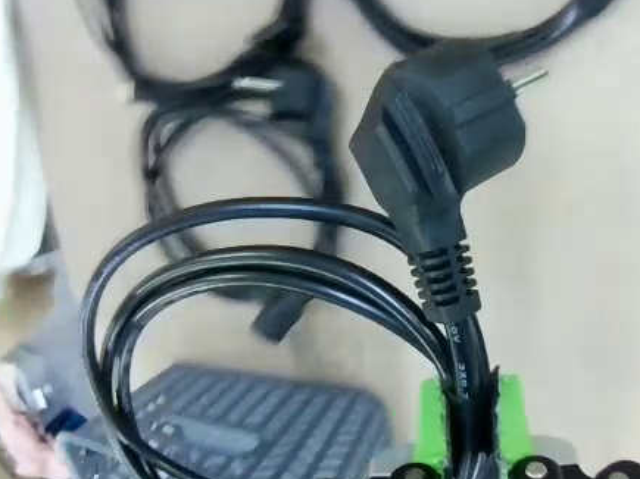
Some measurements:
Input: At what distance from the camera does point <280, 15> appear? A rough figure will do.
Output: about 29 centimeters
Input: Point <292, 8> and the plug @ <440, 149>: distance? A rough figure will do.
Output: about 21 centimeters
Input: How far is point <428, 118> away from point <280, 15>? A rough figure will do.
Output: about 21 centimeters
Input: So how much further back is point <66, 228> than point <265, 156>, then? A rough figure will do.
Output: about 10 centimeters
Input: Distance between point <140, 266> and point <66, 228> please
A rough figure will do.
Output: about 9 centimeters
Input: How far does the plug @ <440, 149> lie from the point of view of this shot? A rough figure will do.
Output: about 11 centimeters
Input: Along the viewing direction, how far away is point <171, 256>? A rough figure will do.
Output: about 40 centimeters
